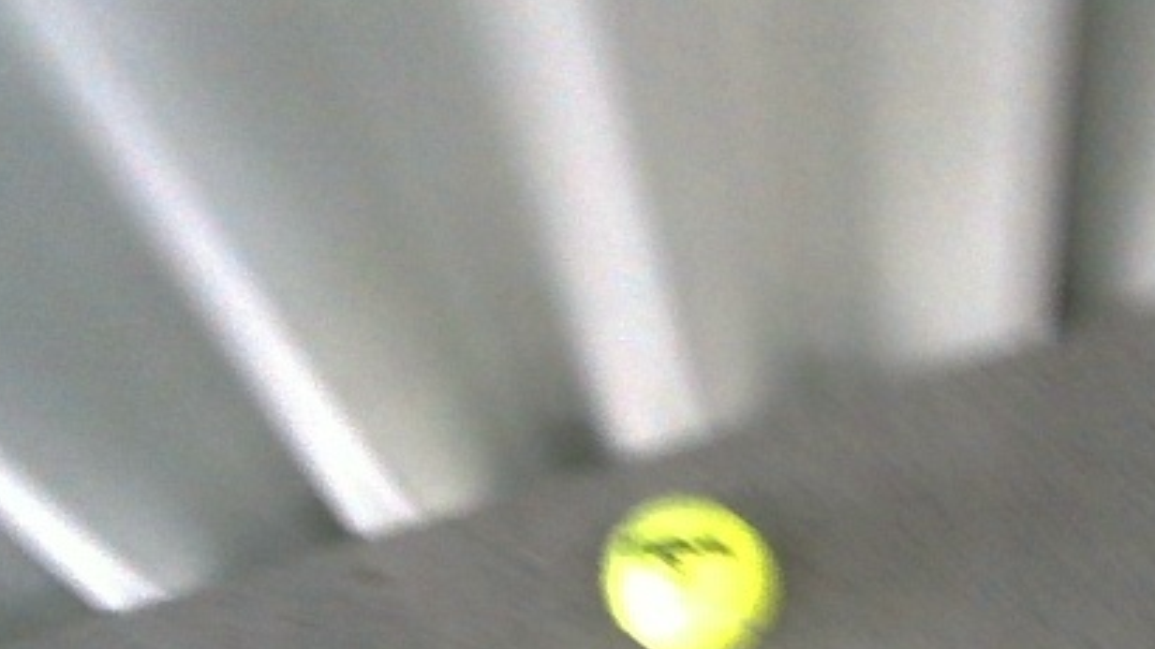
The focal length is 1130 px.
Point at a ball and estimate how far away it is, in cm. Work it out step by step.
Location: (692, 585)
Edges: (642, 645), (735, 515)
Apparent size = √((735 − 642)² + (645 − 515)²) = 160 px
Physical size ≈ 6.8 cm
Distance from the camera = focal length × physical size ÷ apparent size = 1130 × 6.8 ÷ 160 = 48.0 cm
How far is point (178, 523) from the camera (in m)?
0.551
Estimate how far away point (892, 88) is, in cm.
46.4
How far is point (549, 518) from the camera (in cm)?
56.6
